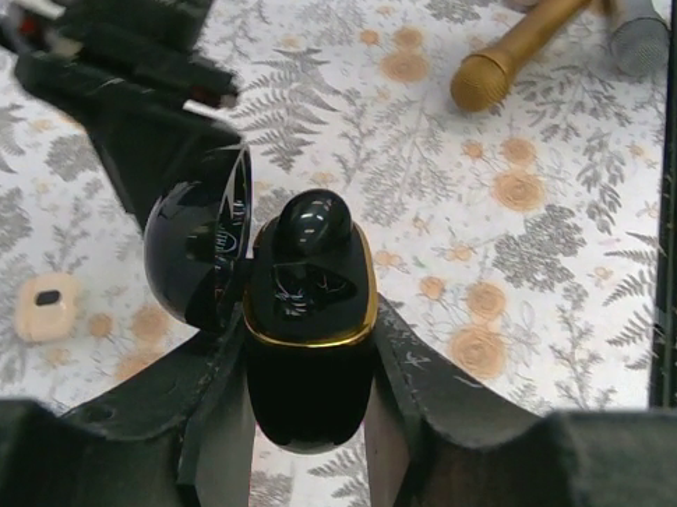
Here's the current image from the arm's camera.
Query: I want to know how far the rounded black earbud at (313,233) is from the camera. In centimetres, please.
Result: 11.4
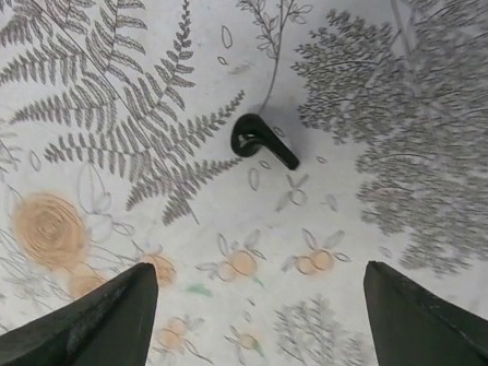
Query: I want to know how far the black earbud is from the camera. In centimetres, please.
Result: 19.1
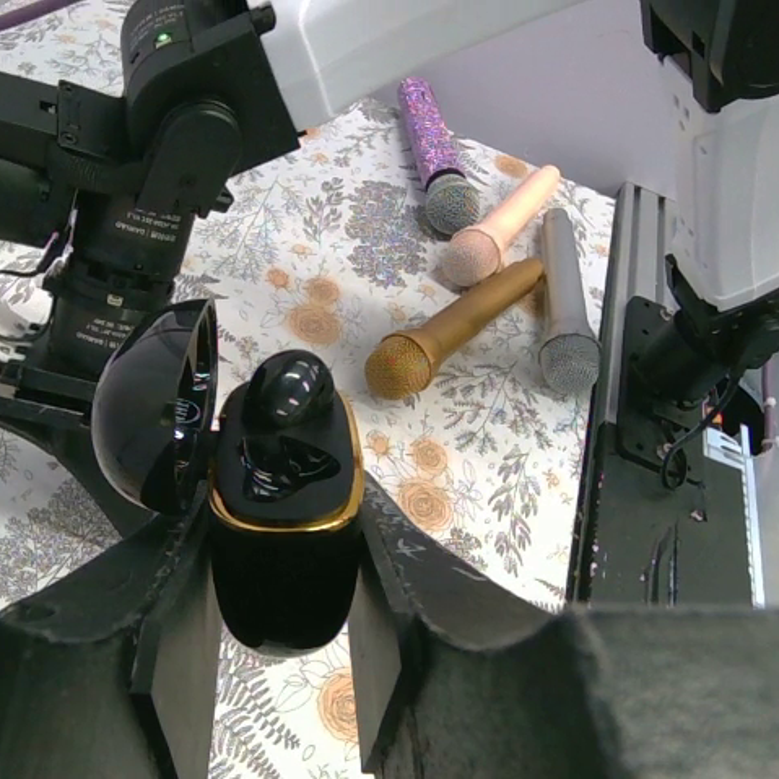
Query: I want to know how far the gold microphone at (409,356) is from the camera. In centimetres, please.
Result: 50.5
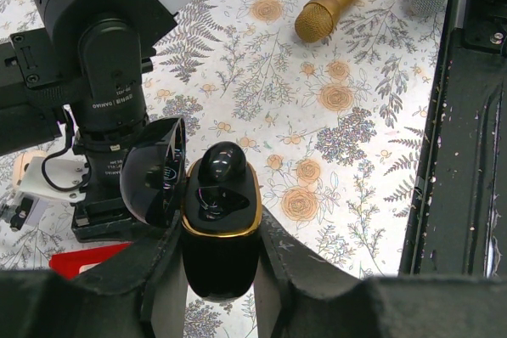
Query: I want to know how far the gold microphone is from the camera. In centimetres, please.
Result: 45.2
